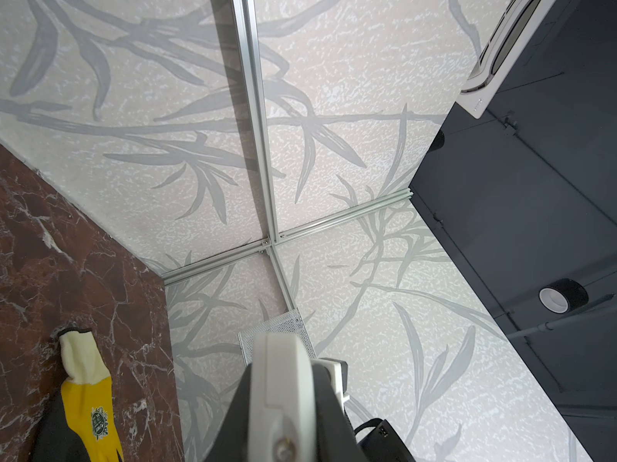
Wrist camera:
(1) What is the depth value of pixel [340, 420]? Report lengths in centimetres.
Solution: 6.8 cm or so.
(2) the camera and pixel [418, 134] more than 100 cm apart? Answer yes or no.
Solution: No.
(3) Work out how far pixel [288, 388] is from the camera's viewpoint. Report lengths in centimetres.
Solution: 6.6 cm, roughly.
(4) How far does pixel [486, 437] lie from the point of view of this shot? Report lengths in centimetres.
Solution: Roughly 70.3 cm from the viewpoint.
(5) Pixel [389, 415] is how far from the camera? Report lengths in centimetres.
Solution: Somewhere near 71.4 cm.
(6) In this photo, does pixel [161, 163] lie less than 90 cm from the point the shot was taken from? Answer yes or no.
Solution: Yes.
